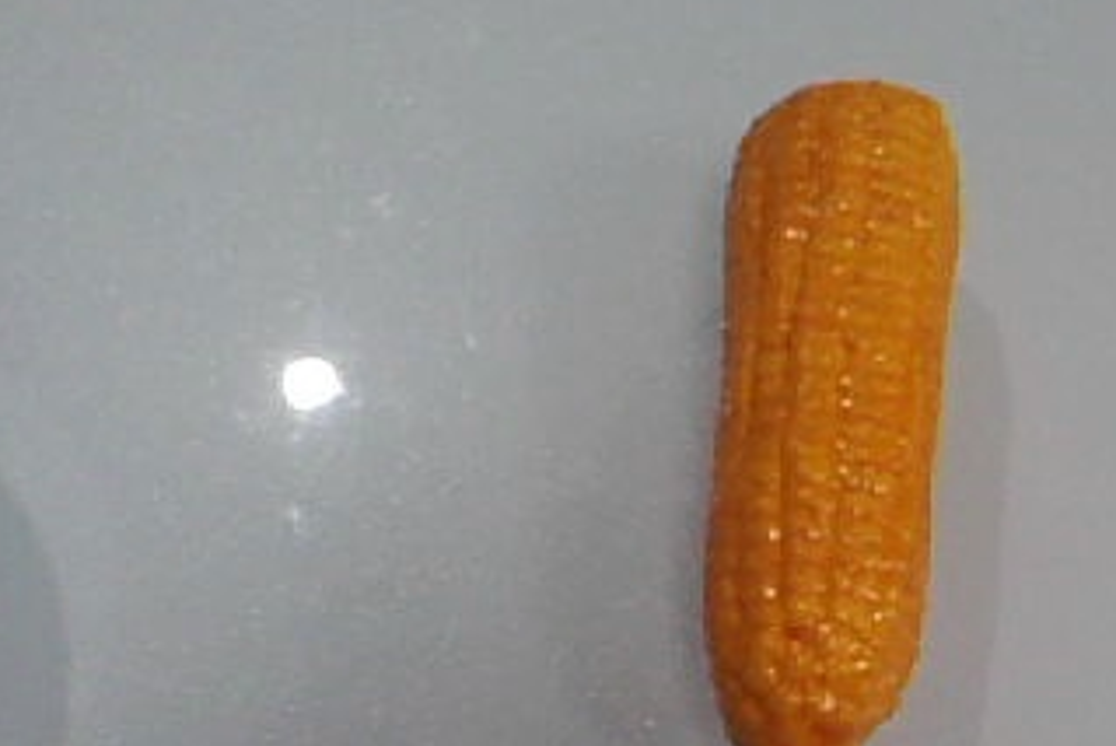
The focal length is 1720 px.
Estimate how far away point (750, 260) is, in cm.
31.0
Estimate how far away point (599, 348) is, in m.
0.347
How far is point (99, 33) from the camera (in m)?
0.383
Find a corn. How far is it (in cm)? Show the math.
Pixel: (844, 173)
Edges: (717, 430), (934, 444)
Size in the image = √((934 − 717)² + (444 − 430)²) = 217 px
True size ≈ 3.7 cm
Distance = focal length × true size / size in the image = 1720 × 3.7 / 217 = 29.3 cm
